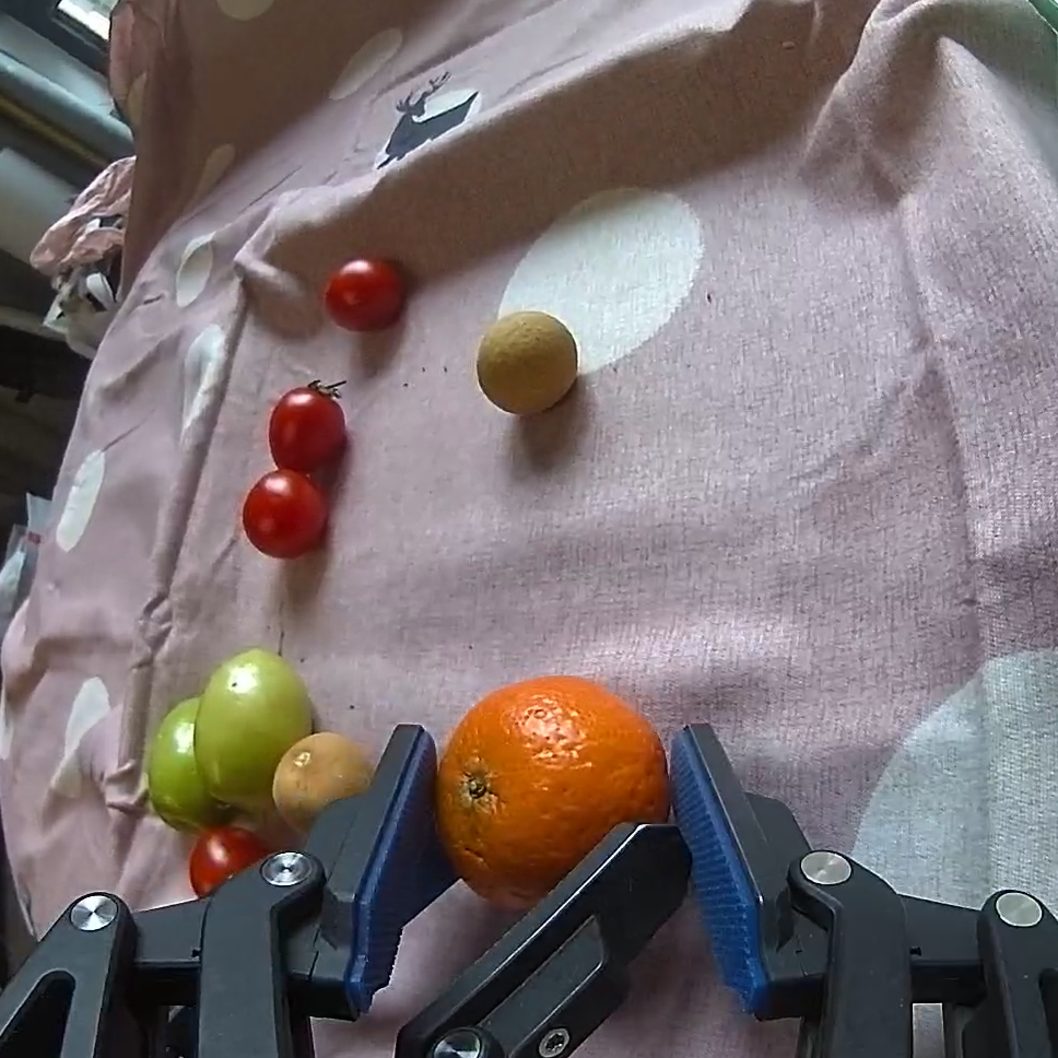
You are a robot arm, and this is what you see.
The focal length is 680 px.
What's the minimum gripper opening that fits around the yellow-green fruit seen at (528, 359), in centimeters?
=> 2.5 cm
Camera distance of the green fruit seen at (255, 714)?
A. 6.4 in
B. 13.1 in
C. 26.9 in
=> A
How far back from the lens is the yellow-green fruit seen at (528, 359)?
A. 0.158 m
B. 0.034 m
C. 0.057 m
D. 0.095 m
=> A
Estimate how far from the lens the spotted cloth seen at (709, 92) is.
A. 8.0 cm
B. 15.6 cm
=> B
